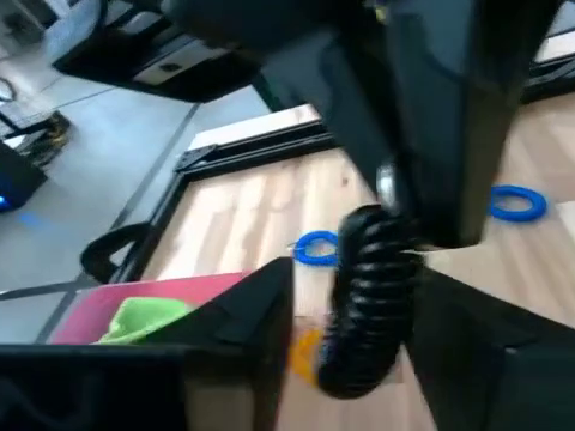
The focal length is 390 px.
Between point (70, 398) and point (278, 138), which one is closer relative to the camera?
point (70, 398)

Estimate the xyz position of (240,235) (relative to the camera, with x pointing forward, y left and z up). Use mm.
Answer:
(466, 56, -24)

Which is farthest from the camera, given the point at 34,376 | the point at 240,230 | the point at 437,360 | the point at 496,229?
the point at 240,230

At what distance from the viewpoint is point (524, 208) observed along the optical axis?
13.12 inches

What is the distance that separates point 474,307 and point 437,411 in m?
0.03

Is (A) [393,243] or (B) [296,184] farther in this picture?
(B) [296,184]

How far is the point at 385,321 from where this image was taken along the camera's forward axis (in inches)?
3.13

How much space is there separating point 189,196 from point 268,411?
0.53m

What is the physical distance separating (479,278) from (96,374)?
0.32 meters

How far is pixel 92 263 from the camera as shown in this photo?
49.7 cm

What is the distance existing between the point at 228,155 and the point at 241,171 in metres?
0.04

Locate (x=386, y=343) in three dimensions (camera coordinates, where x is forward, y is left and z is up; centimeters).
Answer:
(8.1, -2.1, -2.7)

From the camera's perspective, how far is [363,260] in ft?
0.27

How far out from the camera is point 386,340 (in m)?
0.08

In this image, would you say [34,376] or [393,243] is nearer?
[34,376]

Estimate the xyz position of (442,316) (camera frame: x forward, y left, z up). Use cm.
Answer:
(7.5, -3.0, -2.0)

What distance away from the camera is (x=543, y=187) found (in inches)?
13.41

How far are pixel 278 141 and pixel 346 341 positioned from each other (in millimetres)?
494

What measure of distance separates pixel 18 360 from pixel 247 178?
0.52 meters

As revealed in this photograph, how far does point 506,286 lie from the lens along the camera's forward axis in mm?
291

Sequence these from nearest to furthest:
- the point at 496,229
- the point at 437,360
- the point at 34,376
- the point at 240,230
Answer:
the point at 34,376 < the point at 437,360 < the point at 496,229 < the point at 240,230

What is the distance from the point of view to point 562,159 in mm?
354

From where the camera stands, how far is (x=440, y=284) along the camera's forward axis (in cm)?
8.3
